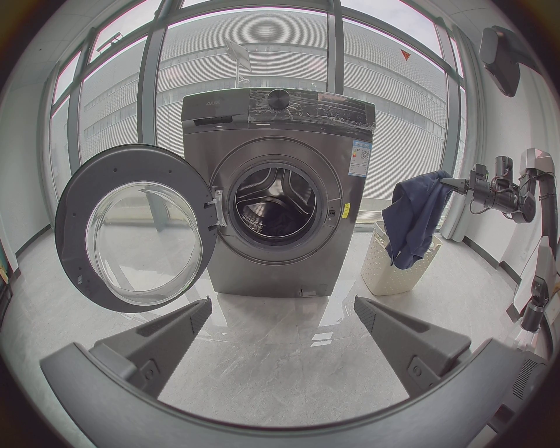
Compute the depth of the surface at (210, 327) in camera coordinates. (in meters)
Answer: 0.54 m
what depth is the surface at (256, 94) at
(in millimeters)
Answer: 332 mm
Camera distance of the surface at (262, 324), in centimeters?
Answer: 58 cm
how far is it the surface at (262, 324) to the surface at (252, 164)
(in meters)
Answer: 0.63 m
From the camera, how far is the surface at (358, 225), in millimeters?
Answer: 1375 mm
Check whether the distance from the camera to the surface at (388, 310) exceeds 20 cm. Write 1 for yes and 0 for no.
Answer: 0
